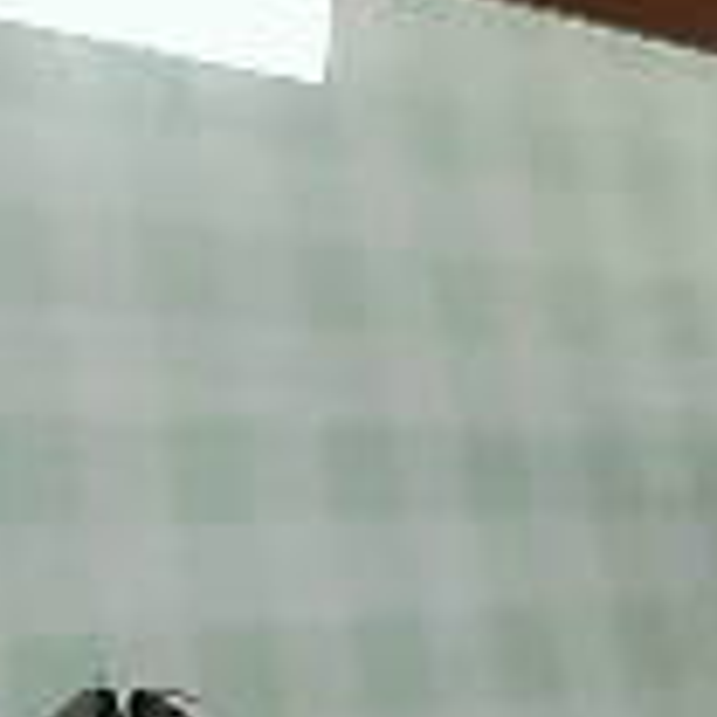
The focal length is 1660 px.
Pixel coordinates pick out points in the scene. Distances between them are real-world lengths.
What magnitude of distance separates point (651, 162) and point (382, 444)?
0.267 m

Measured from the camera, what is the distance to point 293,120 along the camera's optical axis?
2.294 feet

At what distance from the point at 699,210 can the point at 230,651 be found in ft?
1.325

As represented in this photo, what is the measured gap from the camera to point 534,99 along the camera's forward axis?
81.3cm

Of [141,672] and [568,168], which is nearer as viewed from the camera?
[141,672]

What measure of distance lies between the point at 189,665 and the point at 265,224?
0.618ft

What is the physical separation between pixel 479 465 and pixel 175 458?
0.521 feet

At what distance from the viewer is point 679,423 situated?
81.2cm

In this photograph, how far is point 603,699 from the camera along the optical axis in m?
0.715

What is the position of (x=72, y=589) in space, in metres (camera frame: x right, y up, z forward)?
(-0.096, -0.078, 0.553)

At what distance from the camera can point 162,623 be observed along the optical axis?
0.573 m

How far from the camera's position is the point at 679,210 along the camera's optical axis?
867 mm

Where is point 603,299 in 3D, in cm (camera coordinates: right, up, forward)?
(11.3, 2.7, 80.2)

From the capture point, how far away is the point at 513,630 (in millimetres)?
691

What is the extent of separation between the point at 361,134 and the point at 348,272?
6.8cm

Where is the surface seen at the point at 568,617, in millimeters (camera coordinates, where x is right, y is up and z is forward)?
(89, -110, 716)

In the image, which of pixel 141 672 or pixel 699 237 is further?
pixel 699 237

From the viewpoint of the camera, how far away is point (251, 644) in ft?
1.958

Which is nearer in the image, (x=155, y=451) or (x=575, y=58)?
(x=155, y=451)

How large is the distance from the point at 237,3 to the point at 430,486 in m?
0.215

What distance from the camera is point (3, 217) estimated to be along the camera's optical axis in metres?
0.584
